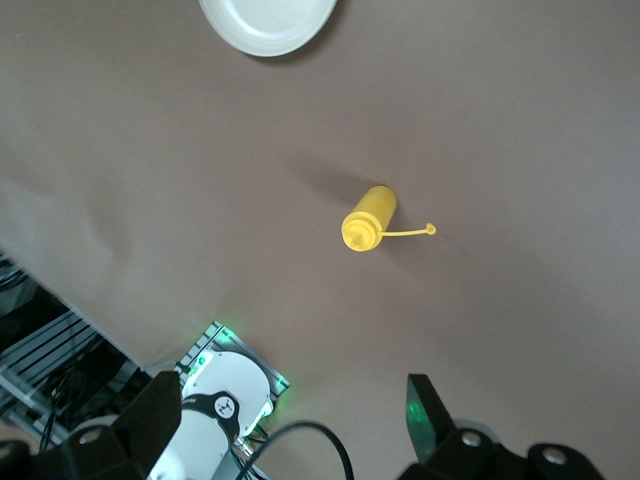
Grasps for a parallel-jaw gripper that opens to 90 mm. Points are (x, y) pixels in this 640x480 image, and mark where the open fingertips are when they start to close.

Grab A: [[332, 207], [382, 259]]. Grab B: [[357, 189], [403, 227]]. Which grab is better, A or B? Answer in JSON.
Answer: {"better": "A", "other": "slips"}

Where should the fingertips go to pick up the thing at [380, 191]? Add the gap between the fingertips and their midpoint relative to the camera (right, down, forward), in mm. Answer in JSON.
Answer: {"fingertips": [[336, 207], [392, 248]], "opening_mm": 81, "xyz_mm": [48, -16, 452]}

